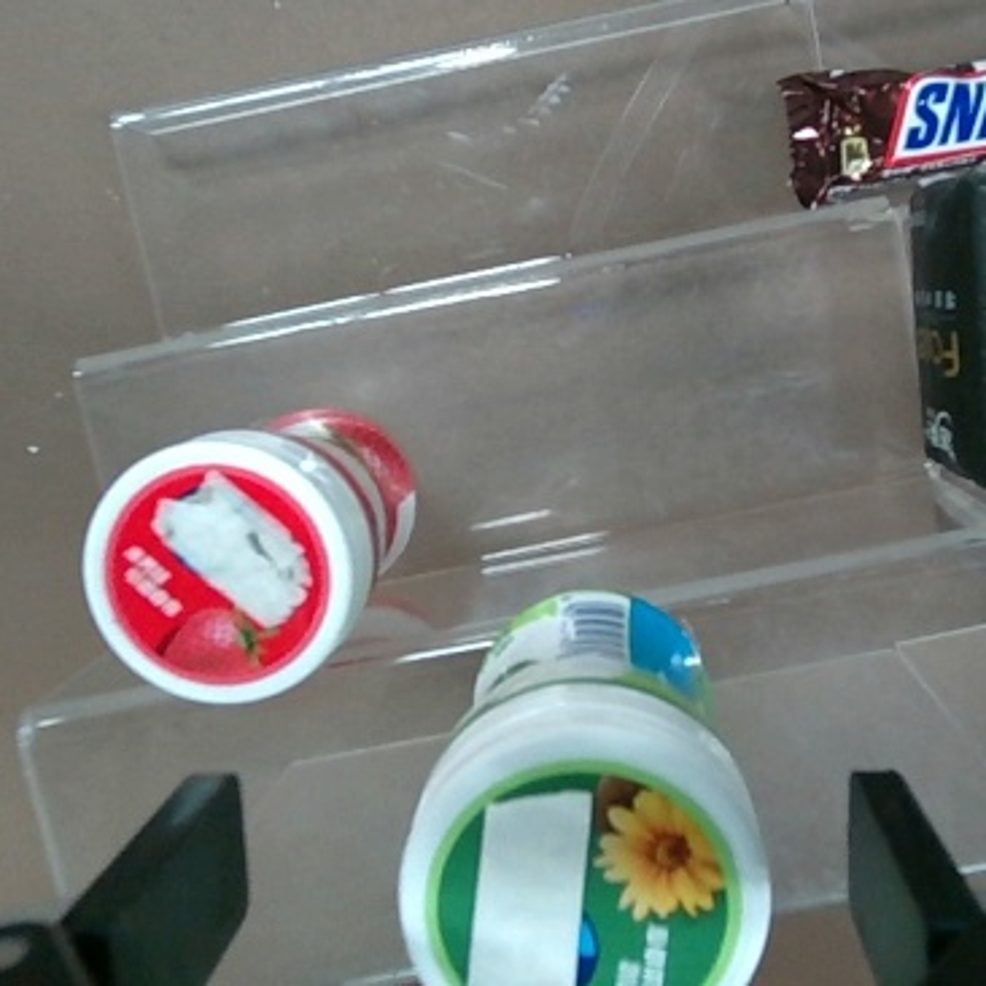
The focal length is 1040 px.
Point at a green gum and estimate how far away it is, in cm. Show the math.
Location: (585, 879)
Opposite edges: (398, 904), (741, 781)
Apparent span = sqrt((741 - 398)^2 + (904 - 781)^2) = 364 px
Physical span: about 5.3 cm
Depth = focal length * physical span / apparent span = 1040 * 5.3 / 364 = 15.1 cm
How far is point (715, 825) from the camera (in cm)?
14.8
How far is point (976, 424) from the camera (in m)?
0.241
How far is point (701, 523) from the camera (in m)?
0.377
